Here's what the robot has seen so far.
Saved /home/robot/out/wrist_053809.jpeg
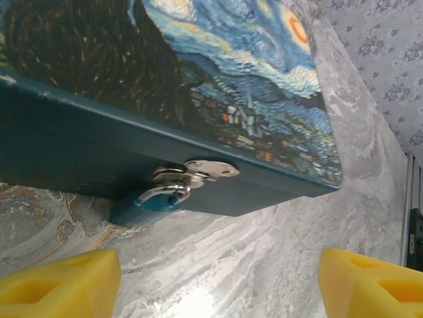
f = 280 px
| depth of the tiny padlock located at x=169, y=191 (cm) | 11.9 |
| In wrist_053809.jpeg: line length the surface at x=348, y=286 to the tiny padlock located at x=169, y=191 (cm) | 7.3 |
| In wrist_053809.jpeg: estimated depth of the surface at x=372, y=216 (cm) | 35.1 |
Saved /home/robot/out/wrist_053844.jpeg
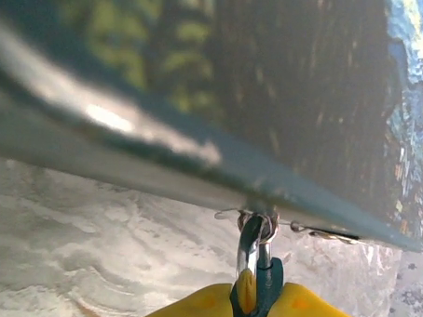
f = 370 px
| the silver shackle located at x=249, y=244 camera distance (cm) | 8.1 |
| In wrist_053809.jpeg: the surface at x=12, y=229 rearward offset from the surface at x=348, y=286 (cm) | 3.7 |
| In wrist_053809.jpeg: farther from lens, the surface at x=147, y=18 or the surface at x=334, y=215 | surface at x=334, y=215 |
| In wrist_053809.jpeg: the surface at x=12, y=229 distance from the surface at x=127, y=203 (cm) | 4.4 |
